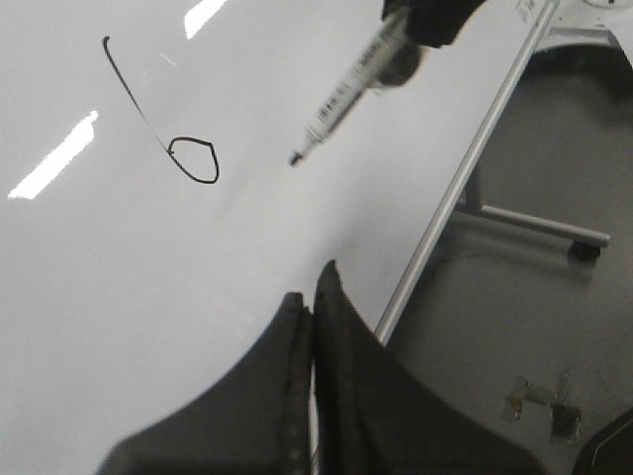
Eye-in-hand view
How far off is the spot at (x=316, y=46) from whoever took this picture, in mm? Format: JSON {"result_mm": 418}
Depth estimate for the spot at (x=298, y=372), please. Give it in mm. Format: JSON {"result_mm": 87}
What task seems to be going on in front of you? Someone seems to be drawing or writing on a whiteboard with a marker.
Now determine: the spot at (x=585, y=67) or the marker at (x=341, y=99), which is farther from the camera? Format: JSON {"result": "spot at (x=585, y=67)"}
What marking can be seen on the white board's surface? There is a thin dark line and a small rough loop drawn on it.
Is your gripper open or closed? Your gripper looks closed, with its dark fingers together or nearly so.
